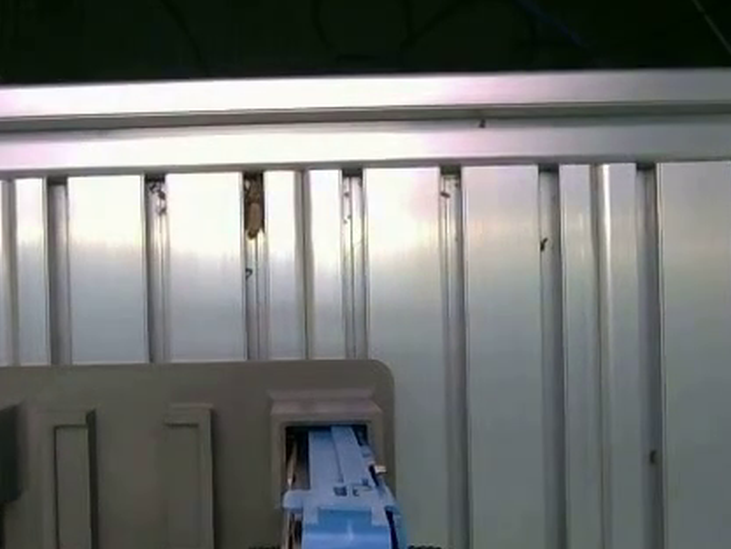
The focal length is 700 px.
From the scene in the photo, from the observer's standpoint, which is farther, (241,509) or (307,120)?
(307,120)

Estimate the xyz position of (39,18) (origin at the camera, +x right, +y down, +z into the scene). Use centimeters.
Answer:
(-52.1, -41.0, 108.1)

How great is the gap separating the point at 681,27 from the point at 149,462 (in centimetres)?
117.3

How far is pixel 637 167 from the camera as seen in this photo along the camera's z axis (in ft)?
0.976

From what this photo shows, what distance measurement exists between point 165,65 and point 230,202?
2.986ft

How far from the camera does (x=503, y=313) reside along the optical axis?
11.30 inches

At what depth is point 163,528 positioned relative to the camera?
25.9cm

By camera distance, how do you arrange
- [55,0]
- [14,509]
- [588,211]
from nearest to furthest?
[14,509], [588,211], [55,0]

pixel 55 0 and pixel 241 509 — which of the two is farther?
pixel 55 0

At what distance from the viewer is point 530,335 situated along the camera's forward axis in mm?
287

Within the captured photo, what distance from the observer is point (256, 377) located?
0.267 metres

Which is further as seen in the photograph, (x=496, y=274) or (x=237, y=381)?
(x=496, y=274)

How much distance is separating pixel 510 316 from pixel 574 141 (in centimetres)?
7.5

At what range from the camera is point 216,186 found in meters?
0.278

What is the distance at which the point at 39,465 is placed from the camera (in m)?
0.255

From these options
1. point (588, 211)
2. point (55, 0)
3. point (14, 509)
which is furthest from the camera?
point (55, 0)

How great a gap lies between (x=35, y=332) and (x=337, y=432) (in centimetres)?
13.4

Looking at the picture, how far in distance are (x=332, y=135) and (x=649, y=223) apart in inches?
5.27

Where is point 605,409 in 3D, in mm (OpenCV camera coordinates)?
(97, 55, 290)

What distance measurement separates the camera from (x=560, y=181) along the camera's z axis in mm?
291

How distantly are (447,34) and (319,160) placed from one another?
3.040 feet

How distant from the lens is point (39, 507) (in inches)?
10.08

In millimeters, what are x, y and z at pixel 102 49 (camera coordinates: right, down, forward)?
(-419, -358, 1088)
